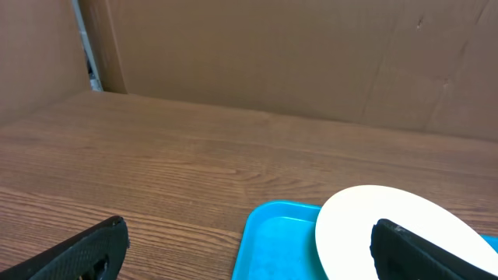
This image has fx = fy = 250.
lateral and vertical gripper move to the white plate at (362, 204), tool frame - Right by 13.7 cm and down by 13.3 cm.
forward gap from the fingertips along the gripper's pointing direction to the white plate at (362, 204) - 17.0 cm.
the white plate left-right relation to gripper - Right.
